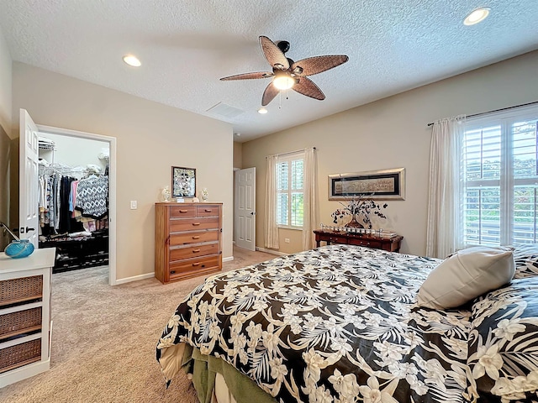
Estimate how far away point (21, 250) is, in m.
1.77
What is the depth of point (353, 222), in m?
3.65
